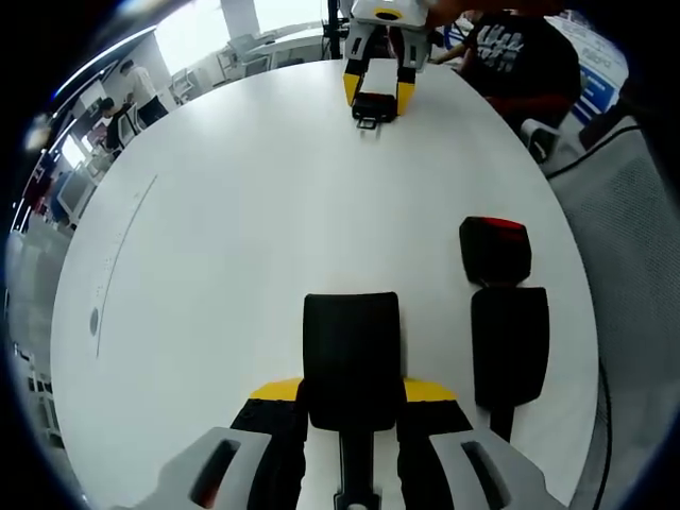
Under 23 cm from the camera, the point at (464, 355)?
Yes.
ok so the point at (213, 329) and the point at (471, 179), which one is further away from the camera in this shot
The point at (471, 179).
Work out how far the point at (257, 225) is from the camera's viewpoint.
~17.2 cm.
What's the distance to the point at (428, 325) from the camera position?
~13.5 cm.
